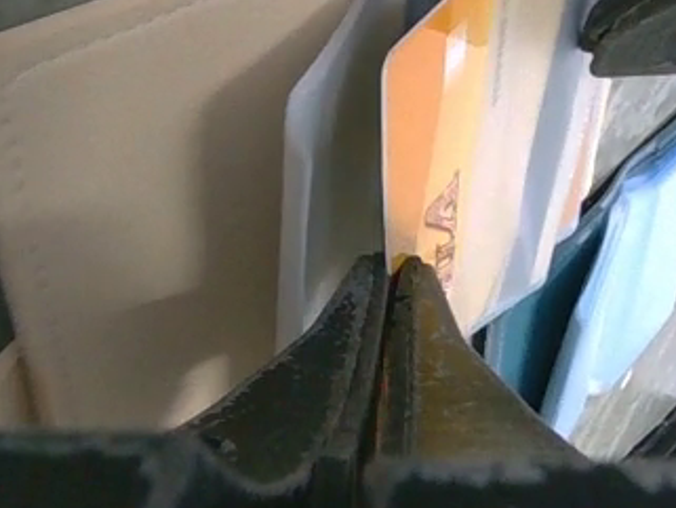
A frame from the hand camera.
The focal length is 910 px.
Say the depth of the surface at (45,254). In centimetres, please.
12

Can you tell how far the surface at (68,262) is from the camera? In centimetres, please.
12

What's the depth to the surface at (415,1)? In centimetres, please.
15

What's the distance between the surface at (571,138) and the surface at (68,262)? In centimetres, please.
13

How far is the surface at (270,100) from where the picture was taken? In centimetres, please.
13

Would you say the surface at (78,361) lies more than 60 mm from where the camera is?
Yes

